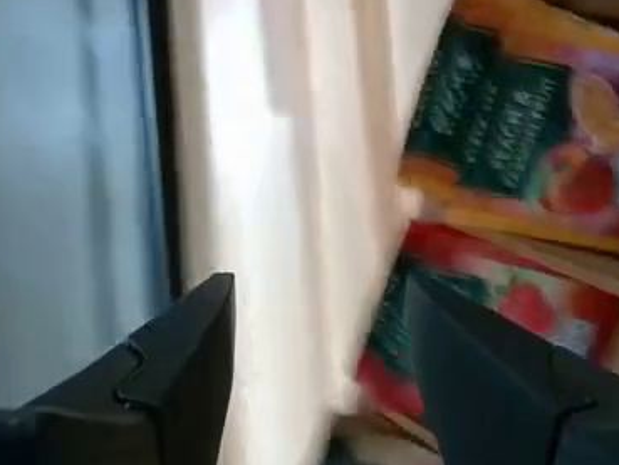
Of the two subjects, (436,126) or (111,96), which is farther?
(111,96)

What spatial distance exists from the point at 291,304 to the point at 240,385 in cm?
6.4

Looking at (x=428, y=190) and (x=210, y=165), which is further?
(x=210, y=165)

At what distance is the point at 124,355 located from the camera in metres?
0.070

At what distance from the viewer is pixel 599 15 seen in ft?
0.508

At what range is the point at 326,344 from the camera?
0.275m

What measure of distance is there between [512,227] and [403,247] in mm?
34

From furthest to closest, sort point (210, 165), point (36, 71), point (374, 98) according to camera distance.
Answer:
point (36, 71)
point (210, 165)
point (374, 98)

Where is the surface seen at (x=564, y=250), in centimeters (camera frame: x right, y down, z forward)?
(7.8, 0.6, 17.2)

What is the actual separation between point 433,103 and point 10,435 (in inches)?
5.96

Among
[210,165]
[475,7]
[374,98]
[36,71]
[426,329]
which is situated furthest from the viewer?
[36,71]

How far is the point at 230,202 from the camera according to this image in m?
0.303

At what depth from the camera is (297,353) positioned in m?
0.286

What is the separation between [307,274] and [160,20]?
179 millimetres

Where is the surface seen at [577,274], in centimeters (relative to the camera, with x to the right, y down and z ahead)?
(8.0, 1.2, 16.8)

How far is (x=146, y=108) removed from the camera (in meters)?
0.312

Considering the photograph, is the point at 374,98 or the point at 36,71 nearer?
the point at 374,98

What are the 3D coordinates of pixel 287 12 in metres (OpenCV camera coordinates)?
(-0.011, -0.111, 0.269)

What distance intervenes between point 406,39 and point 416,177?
0.306 feet

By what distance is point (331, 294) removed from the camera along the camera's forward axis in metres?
0.271

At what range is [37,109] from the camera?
1.179 ft

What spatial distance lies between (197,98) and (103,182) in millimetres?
91

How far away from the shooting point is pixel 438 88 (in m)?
0.163
